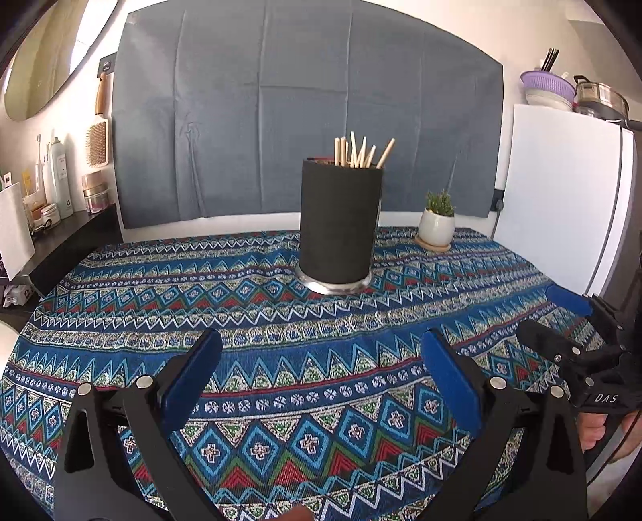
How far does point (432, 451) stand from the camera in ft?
0.443

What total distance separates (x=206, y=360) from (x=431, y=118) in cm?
73.1

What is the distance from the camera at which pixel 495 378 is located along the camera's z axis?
0.211 ft

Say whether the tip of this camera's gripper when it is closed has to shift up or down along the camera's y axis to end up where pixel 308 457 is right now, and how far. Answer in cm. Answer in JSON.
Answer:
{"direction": "down", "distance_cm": 10.6}

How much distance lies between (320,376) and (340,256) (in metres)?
0.151

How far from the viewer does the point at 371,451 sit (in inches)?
5.58

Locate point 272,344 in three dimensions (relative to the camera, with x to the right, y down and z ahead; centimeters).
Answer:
(-4.8, 8.3, 23.7)

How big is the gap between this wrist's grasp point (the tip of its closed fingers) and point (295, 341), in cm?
12.5

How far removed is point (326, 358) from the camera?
22.7 centimetres

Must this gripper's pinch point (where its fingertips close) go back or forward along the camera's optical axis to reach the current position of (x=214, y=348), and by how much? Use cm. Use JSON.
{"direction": "back", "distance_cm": 3.1}

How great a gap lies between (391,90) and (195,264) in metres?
0.597

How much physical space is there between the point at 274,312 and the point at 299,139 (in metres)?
0.412

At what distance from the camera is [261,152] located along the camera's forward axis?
0.509 metres

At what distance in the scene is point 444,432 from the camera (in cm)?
14.9

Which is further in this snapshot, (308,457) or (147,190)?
(147,190)

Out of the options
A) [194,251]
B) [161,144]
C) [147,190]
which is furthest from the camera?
[147,190]

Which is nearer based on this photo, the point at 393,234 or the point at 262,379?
the point at 262,379

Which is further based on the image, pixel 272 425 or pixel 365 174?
pixel 365 174

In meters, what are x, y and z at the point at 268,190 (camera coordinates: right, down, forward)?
(-0.121, -0.168, 0.559)

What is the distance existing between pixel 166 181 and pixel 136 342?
42.2 cm

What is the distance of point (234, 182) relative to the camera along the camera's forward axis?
528mm

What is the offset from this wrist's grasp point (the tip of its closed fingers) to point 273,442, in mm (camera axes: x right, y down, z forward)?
(-35, 100, 15)

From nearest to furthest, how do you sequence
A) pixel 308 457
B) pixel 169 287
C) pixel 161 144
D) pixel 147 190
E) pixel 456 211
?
pixel 308 457 < pixel 169 287 < pixel 161 144 < pixel 147 190 < pixel 456 211

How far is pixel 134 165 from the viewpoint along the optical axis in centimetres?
43.6

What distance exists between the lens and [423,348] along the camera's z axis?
4.24 inches

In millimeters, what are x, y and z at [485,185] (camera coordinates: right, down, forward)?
(582, -269, 698)

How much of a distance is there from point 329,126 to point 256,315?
457 mm
